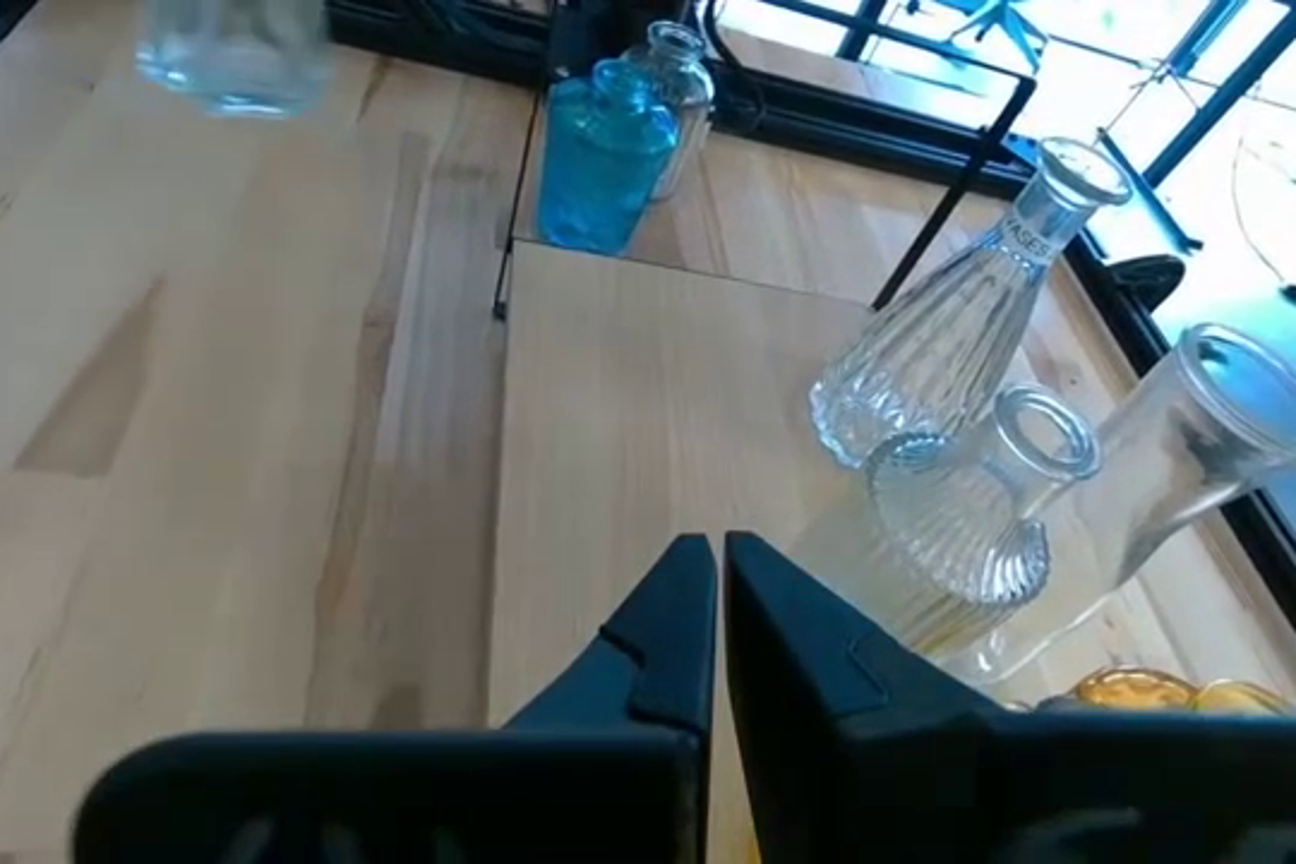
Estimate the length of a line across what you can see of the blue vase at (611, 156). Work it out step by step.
Real size ≈ 6.3 cm
Edges: (547, 150), (666, 162)
Apparent size = √((666 − 547)² + (162 − 150)²) = 120 px
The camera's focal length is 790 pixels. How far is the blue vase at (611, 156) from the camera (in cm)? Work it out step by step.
Depth = focal length × real size / apparent size = 790 × 6.3 / 120 = 41.5 cm
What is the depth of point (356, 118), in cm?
47.2
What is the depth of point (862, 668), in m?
0.067
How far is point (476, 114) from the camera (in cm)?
51.0
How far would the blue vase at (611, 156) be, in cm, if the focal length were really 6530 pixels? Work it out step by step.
Depth = focal length × real size / apparent size = 6530 × 6.3 / 120 = 342.8 cm
